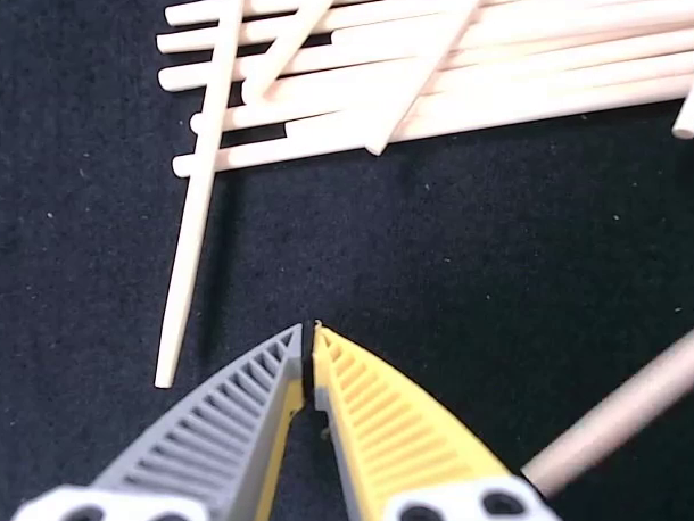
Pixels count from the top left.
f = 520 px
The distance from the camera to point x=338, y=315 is 5 inches.
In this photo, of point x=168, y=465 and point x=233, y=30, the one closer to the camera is point x=168, y=465.
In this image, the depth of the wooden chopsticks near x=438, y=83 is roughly 5 inches.
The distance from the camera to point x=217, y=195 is 5 inches.
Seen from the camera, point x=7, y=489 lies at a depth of 5 inches.
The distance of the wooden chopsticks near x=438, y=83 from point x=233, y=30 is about 2 inches.
